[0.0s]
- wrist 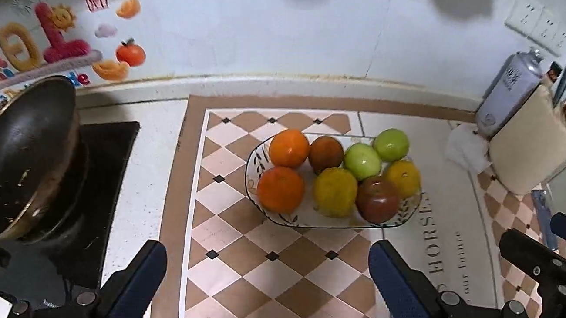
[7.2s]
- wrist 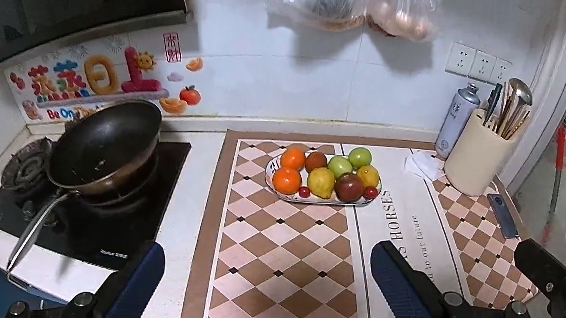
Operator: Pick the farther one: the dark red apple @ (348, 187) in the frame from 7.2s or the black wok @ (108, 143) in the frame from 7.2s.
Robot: the black wok
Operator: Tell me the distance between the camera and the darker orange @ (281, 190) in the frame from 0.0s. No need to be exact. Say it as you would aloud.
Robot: thirty-four centimetres
